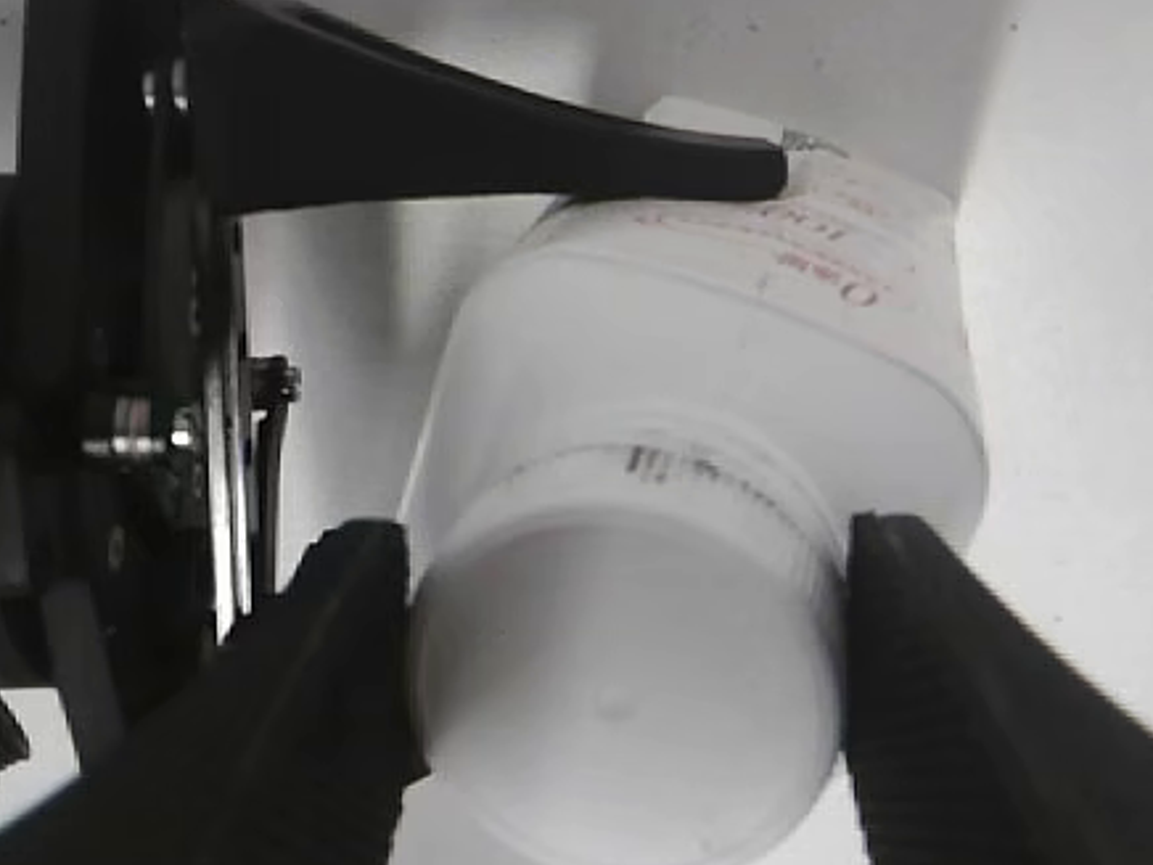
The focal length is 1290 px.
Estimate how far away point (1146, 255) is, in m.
0.203
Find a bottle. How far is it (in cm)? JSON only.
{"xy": [683, 384], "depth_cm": 11.7}
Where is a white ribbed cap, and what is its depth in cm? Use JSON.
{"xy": [625, 654], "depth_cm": 10.2}
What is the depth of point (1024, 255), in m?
0.207
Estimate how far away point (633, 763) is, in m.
0.104
